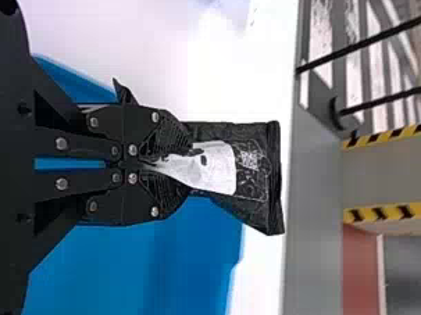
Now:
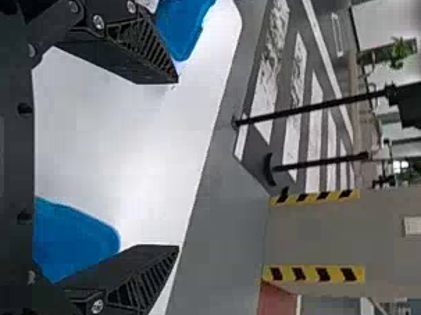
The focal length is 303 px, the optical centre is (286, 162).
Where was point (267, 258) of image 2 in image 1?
[345, 199]
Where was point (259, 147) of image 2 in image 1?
[322, 93]
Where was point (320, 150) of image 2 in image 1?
[383, 88]
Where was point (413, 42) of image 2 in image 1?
out of view
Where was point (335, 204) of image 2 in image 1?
[411, 140]
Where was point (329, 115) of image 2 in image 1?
[390, 48]
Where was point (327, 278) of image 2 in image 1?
[410, 215]
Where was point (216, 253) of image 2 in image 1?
[297, 199]
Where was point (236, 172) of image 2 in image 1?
[306, 120]
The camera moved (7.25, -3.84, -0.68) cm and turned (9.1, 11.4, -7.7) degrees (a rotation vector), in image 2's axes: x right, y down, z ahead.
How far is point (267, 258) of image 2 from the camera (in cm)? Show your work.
Same point in image 1: (345, 199)
Lens distortion: small
Corrected for the turn = (345, 199) rotated by (-9.1, -11.4, 7.7) degrees = (276, 252)
Disparity in x = 276 - 267 = 9 px, too small to triangulate
Estimated depth ≈ 241.5 cm
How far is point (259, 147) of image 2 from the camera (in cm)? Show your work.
Same point in image 1: (322, 93)
Lens distortion: small
Corrected for the turn = (322, 93) rotated by (-9.1, -11.4, 7.7) degrees = (267, 144)
Disparity in x = 267 - 259 = 8 px, too small to triangulate
Estimated depth ≈ 264.9 cm
